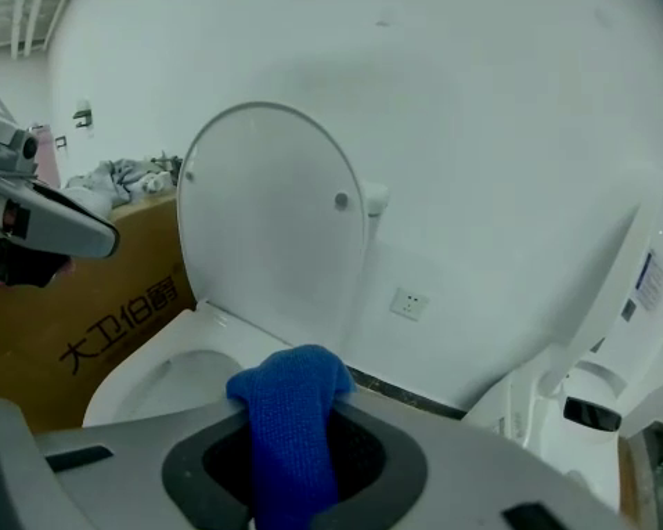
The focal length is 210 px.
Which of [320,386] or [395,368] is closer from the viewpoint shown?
[320,386]

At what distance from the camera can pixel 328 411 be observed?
0.075 metres

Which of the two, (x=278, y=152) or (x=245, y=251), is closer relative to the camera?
(x=278, y=152)

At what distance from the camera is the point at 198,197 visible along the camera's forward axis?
12.68 inches

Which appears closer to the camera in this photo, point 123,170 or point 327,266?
point 327,266

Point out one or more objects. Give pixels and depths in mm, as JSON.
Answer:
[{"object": "blue cloth", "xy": [291, 444], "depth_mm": 54}, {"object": "lid", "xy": [273, 217], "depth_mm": 291}]

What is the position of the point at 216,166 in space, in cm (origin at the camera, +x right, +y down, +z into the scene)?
(-17.6, -16.1, 28.8)

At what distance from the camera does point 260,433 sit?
5.7 cm

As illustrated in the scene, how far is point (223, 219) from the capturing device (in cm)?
32.4

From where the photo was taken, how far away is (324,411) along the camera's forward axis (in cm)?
7.3

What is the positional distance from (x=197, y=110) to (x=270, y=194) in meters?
0.547

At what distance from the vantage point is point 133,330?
37.3cm

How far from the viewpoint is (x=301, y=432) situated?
0.058 m

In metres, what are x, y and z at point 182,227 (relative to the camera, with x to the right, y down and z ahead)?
(-0.306, -0.086, 0.366)

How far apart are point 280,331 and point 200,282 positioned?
0.750 ft

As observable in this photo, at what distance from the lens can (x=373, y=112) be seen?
395mm

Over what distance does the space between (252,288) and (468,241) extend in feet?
1.536

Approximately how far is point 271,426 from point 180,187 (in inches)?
16.93
